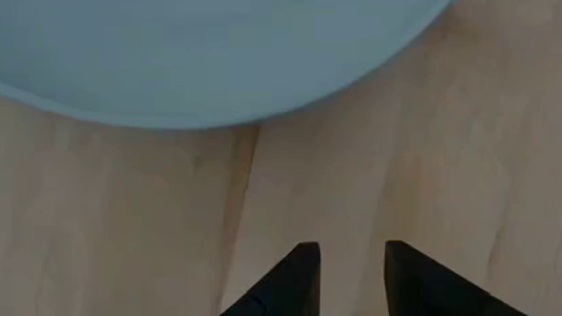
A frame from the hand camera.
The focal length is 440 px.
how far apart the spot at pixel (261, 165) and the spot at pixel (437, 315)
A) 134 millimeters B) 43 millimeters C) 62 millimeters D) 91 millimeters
D) 91 millimeters
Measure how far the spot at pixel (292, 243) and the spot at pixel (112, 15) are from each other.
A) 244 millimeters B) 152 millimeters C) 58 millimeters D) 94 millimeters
D) 94 millimeters
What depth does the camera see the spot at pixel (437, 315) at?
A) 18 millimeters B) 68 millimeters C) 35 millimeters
B) 68 millimeters
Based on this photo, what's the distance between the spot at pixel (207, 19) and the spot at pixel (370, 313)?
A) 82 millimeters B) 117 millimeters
B) 117 millimeters
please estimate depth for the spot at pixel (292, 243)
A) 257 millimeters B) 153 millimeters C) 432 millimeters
B) 153 millimeters
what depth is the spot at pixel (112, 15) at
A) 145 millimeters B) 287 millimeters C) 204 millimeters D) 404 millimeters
A) 145 millimeters
